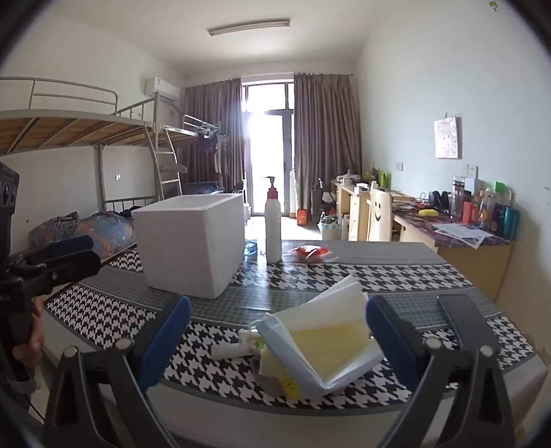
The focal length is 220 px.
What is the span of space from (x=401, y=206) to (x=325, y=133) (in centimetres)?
280.7

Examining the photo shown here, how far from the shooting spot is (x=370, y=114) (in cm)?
279.9

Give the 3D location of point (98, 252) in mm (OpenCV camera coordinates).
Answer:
(-1115, 165, 1049)

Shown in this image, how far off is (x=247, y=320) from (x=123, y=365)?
0.910 ft

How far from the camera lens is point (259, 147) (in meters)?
3.914

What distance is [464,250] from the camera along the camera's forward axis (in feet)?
1.884

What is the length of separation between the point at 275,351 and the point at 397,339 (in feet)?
0.404

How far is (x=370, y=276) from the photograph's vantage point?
421 mm

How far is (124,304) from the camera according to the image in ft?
1.039

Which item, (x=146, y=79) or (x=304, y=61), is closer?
(x=146, y=79)

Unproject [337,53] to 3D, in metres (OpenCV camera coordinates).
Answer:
(1.048, -2.982, 2.880)

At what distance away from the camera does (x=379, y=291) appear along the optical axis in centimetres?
36.4

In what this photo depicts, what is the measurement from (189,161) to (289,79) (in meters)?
2.438

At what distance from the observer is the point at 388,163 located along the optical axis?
2358 millimetres

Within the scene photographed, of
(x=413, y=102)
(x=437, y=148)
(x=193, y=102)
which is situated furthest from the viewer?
(x=193, y=102)

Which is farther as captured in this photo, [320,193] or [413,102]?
[320,193]

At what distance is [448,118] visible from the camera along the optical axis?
103.8 centimetres

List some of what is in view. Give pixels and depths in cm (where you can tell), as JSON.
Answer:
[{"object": "face masks", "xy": [320, 345], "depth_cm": 19.6}, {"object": "table", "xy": [403, 273], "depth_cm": 42.1}, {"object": "phone", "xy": [464, 317]}, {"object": "white foam box", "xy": [190, 244], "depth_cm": 33.4}]
